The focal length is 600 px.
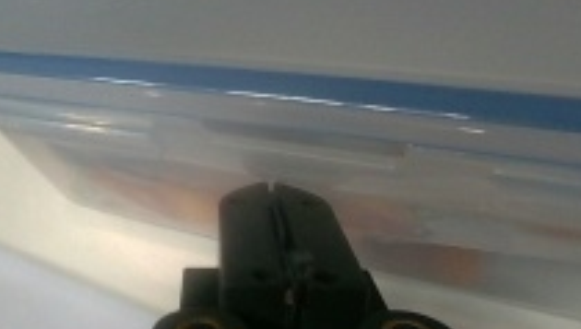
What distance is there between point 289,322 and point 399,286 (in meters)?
0.060

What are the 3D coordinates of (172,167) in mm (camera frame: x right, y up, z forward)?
(-23, -1, 116)

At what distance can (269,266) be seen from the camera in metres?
0.080

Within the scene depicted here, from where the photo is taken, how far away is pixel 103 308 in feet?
0.547

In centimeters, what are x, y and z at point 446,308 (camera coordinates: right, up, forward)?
(3.1, -3.0, 12.6)

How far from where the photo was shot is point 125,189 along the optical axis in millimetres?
149

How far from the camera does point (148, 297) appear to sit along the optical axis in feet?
0.502

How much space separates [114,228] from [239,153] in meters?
0.086

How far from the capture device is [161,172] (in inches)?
4.83

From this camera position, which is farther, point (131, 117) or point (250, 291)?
point (131, 117)

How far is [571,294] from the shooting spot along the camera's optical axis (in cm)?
11.0

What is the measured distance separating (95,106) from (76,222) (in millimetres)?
84

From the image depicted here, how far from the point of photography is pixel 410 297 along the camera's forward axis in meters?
0.130

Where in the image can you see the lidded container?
(510,56)

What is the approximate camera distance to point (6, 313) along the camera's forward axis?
6.75 inches

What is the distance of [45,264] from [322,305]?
0.120m
